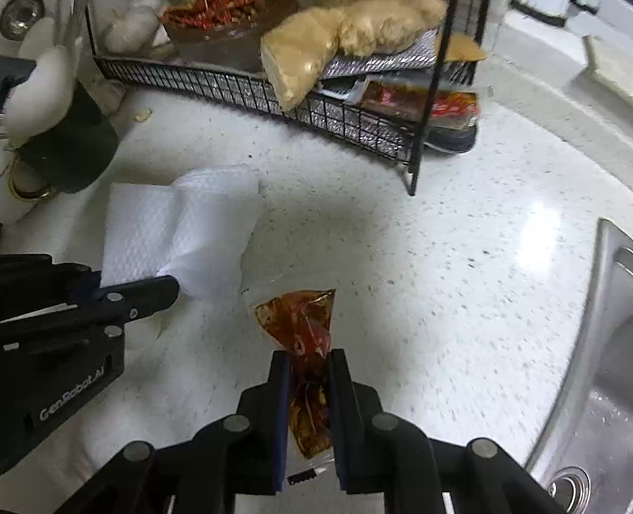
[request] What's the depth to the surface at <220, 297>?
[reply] That's 16.8 centimetres.
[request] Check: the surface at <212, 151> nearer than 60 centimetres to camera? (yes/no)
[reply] Yes
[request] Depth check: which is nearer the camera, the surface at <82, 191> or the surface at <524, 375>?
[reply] I'd say the surface at <524, 375>.
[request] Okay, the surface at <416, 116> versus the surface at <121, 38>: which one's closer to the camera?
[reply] The surface at <416, 116>, I think.
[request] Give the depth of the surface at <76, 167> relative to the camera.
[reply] I'd estimate 21.3 centimetres.
